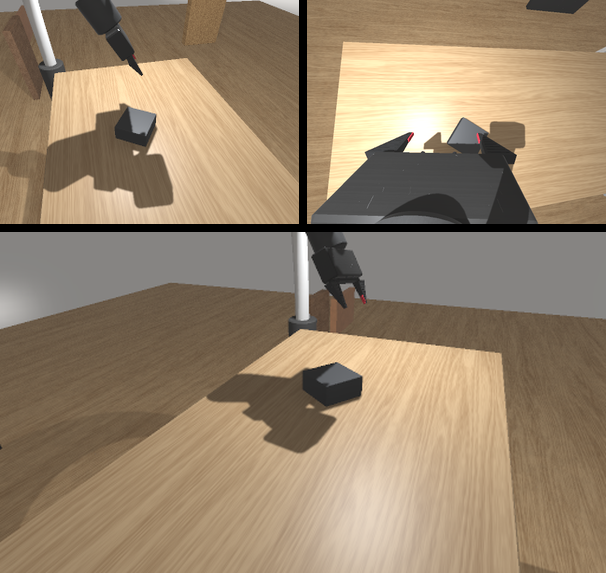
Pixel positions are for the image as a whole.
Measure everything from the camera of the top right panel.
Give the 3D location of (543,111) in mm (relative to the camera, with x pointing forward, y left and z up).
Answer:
(385, -318, 3)

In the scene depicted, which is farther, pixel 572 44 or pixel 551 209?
pixel 572 44

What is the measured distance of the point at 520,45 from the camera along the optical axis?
4.994 feet

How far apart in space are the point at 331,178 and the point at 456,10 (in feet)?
6.612

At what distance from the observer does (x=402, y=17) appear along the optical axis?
4.411 feet

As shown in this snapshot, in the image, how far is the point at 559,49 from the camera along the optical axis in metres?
1.610

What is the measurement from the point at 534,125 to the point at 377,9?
2071mm

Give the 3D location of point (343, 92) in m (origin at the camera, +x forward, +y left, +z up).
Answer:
(0.307, 0.330, 0.057)

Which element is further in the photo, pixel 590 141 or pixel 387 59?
pixel 590 141

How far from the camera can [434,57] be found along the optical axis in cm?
36.2

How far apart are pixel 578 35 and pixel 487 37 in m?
1.581

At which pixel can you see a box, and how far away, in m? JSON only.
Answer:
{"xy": [466, 137], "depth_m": 0.290}

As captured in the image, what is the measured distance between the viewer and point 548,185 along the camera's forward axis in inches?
13.55

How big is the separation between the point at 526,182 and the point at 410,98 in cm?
45.5

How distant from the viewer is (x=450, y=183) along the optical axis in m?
0.079

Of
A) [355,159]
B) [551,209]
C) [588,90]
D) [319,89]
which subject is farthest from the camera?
[551,209]

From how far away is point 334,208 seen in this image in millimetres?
65

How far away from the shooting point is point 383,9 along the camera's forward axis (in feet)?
4.349
